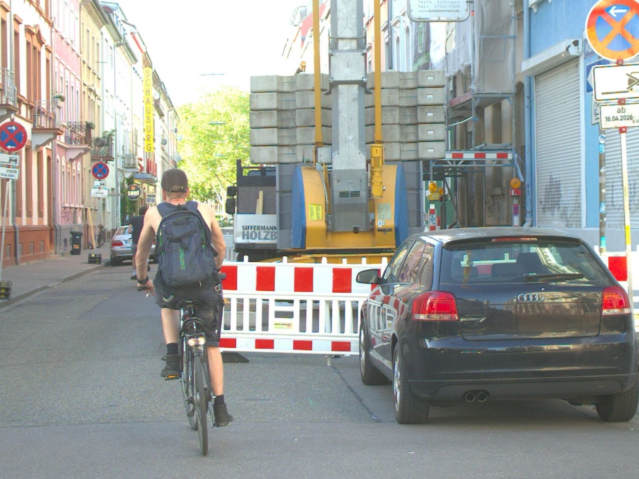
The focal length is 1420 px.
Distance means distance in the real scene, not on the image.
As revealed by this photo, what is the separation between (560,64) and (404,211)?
3.78 meters

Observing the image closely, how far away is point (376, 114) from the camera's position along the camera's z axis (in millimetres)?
21254

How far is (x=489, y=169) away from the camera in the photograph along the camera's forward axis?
31.1m

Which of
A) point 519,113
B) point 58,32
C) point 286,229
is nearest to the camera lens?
point 286,229

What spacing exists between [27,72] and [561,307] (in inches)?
1460

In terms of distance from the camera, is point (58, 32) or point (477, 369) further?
point (58, 32)

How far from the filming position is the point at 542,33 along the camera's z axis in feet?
82.9

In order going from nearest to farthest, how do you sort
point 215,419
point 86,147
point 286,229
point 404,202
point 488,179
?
point 215,419
point 404,202
point 286,229
point 488,179
point 86,147

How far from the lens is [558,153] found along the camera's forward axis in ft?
79.7

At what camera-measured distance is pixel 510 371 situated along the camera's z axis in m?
9.71

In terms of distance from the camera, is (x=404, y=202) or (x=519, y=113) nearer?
(x=404, y=202)

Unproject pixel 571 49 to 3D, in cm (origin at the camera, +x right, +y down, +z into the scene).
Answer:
(392, -294, 2203)

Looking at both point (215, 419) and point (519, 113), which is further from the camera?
point (519, 113)

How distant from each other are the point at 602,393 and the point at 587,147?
1283 centimetres

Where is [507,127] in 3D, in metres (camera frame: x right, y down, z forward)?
(3.83, -2.27, 28.95)

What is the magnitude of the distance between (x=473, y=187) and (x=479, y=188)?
0.15 metres

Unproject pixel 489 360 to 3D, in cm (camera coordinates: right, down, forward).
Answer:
(116, 83, 971)

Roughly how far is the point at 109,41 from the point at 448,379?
6446 centimetres

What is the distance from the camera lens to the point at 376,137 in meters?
21.2

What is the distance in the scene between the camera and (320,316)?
2192cm

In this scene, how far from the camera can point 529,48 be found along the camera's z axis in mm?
26514

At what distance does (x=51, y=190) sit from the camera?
49.9 m

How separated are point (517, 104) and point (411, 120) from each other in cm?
509
